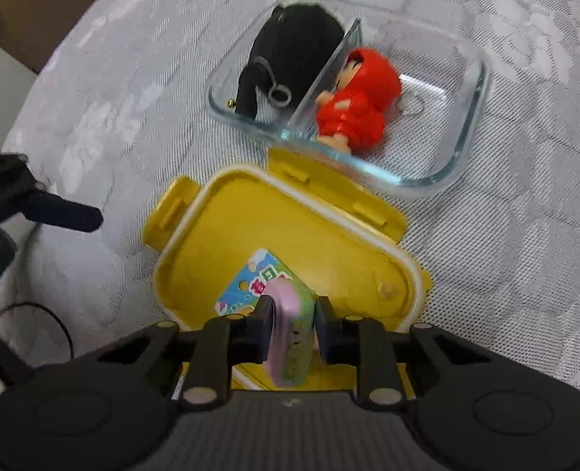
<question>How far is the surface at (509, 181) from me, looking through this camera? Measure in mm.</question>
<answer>~192 mm</answer>
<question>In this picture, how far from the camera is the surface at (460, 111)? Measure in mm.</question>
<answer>~212 mm</answer>
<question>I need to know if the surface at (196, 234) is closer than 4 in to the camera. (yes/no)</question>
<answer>No</answer>
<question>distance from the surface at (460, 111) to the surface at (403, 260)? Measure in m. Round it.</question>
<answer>~0.13 m</answer>
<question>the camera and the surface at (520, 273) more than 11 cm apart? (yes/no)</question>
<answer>Yes</answer>
